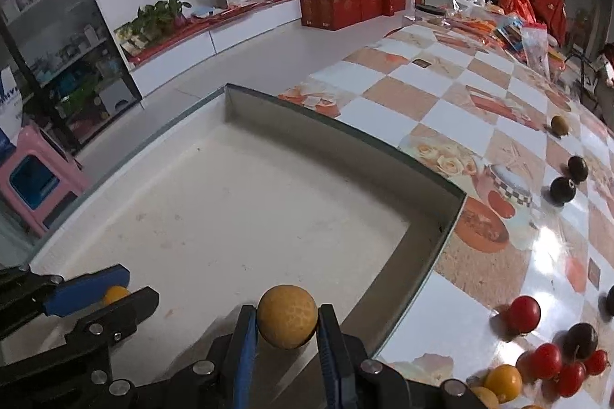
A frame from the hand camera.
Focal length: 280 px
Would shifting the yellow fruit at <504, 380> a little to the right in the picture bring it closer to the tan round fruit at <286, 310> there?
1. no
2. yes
1

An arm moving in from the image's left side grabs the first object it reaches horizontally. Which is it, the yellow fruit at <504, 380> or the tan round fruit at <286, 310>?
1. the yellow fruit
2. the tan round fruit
2

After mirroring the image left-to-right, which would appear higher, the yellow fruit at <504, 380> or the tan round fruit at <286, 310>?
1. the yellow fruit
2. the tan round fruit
2

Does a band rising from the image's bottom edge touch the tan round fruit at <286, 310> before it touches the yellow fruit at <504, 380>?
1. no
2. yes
1

